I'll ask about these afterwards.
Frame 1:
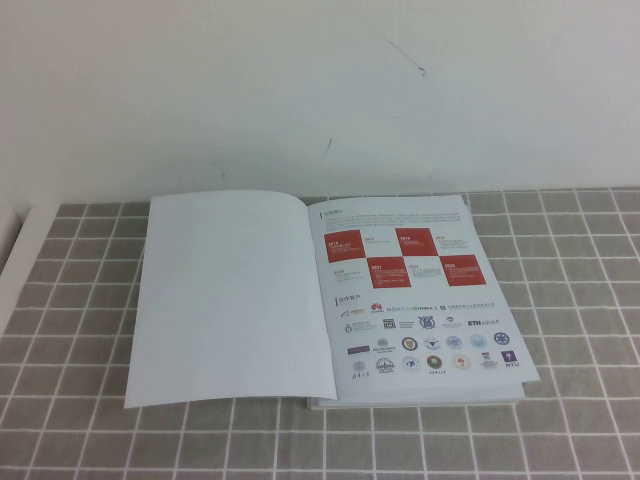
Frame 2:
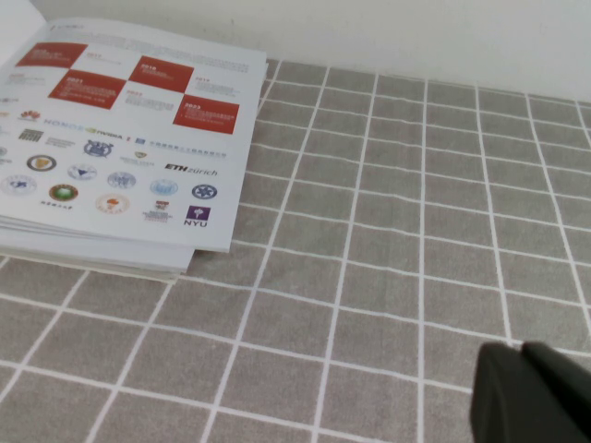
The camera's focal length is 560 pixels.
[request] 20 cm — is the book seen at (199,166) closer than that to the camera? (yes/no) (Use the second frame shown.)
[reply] No.
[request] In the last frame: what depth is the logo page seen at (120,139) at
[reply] Approx. 39.7 cm.
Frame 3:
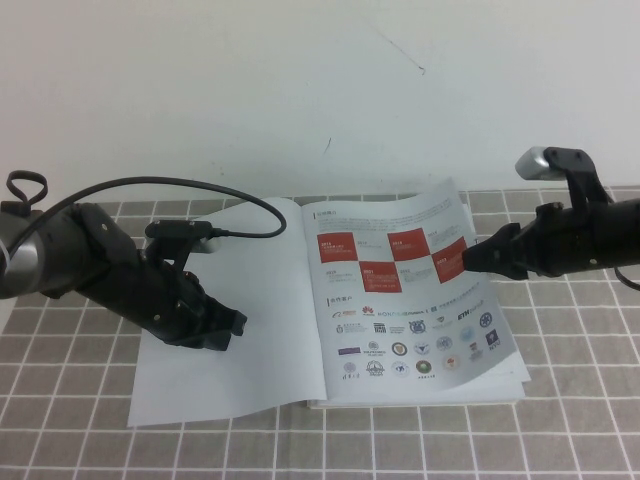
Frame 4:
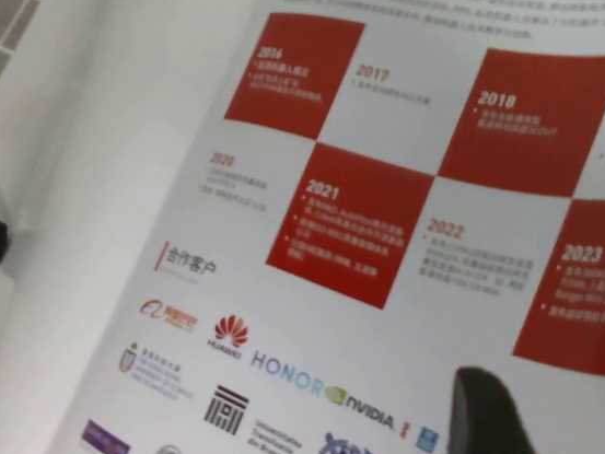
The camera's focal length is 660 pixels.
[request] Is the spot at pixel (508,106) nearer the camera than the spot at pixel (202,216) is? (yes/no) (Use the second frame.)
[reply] No.
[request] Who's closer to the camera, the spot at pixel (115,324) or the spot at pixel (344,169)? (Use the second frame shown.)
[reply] The spot at pixel (115,324).
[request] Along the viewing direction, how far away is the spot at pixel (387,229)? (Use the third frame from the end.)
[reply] Approx. 37.0 cm.
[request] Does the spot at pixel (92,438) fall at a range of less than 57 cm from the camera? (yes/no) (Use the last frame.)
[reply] Yes.
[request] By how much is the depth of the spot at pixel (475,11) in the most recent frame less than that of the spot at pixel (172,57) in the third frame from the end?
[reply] 26.2 cm.
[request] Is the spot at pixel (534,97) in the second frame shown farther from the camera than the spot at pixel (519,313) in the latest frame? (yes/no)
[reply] Yes.
